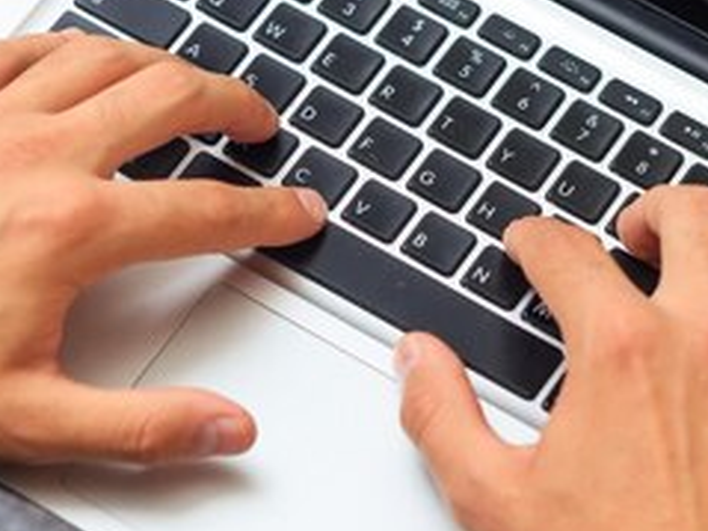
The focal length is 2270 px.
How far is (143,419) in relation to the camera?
26.9 inches

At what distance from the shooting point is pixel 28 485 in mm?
713

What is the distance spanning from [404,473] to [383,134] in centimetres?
13

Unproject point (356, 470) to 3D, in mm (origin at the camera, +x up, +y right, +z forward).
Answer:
(-64, 1, 713)

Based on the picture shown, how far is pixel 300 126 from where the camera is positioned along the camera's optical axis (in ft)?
2.57

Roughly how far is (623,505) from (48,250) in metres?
0.19

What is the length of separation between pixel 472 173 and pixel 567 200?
0.03 m

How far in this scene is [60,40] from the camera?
781 mm

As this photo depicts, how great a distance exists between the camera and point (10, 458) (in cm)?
70

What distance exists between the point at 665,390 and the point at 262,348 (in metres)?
0.14

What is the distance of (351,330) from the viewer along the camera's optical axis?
742 millimetres

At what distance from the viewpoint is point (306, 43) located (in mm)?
801

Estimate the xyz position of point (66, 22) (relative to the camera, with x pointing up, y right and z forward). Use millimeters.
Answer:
(87, -102, 813)

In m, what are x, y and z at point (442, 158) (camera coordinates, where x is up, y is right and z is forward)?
(0.04, 0.03, 0.78)

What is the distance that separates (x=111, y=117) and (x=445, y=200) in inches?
4.6

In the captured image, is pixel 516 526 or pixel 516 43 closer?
pixel 516 526

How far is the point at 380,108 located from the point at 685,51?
0.37 feet

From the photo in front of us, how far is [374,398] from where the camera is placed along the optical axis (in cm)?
73

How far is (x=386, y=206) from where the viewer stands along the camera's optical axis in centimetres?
76

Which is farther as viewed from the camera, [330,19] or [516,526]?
[330,19]
